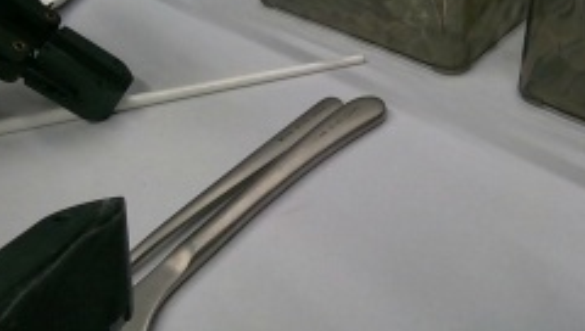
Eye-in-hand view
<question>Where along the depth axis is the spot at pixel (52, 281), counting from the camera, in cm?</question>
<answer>About 6.8 cm</answer>
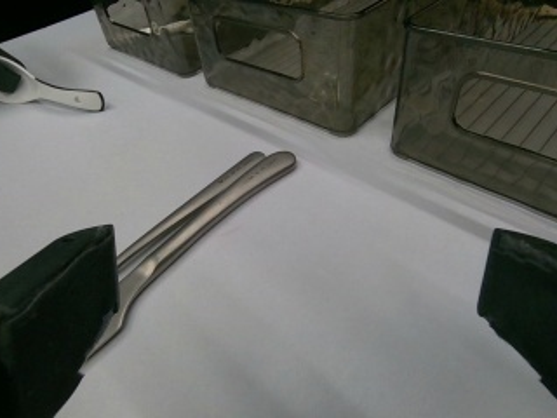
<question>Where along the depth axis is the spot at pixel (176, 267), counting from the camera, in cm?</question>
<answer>About 18.9 cm</answer>
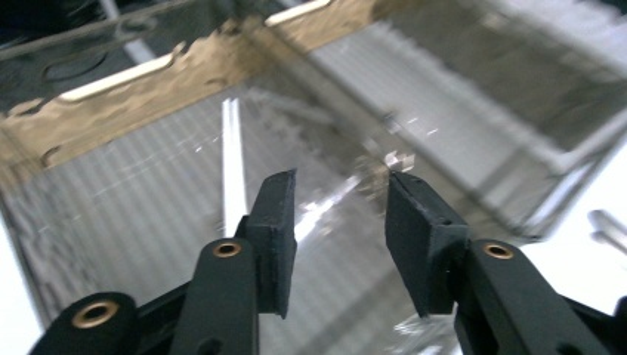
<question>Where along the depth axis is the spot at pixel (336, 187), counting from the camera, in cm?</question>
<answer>About 24.0 cm</answer>
